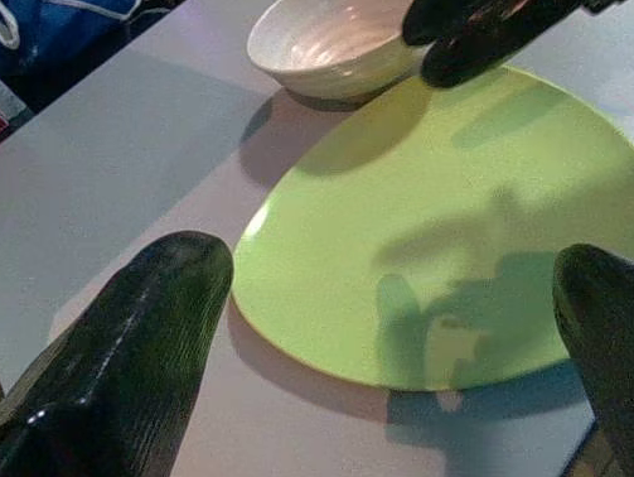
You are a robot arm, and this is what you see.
Q1. Where along the depth axis is the plate near x=466, y=231, counting from the camera (centimeters)?
A1. 26.7 centimeters.

Q2. What depth does the camera see the point at x=405, y=476 at (centimeters)?
A2. 20.6 centimeters.

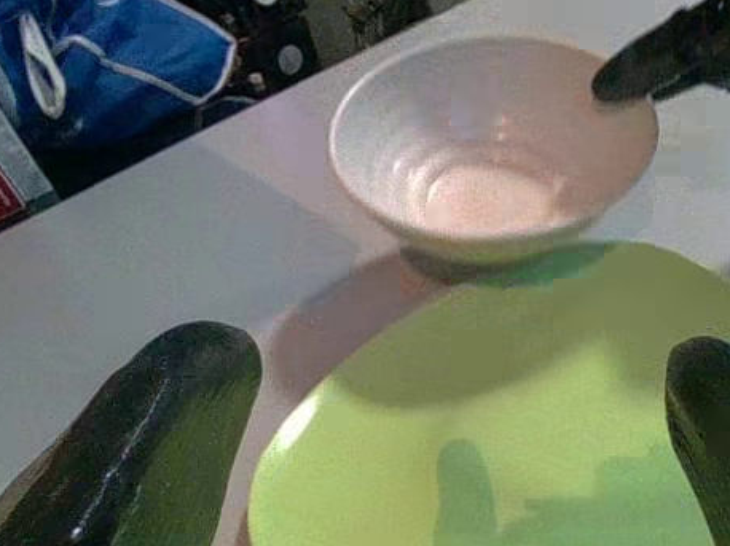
Q3. Where along the depth axis is the bowl near x=488, y=145, counting from the camera (centimeters)?
A3. 39.5 centimeters.

Q4. What depth does the camera see the point at x=305, y=467 at (centimeters)?
A4. 26.6 centimeters.

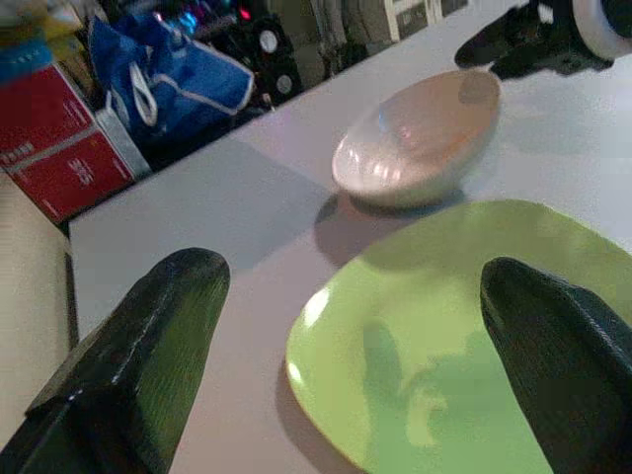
Q5. Where along the depth axis is the point at x=42, y=216, counting from the camera (centimeters)?
A5. 66.2 centimeters.

Q6. What depth does the camera see the point at x=587, y=156 at (centimeters)?
A6. 35.2 centimeters.

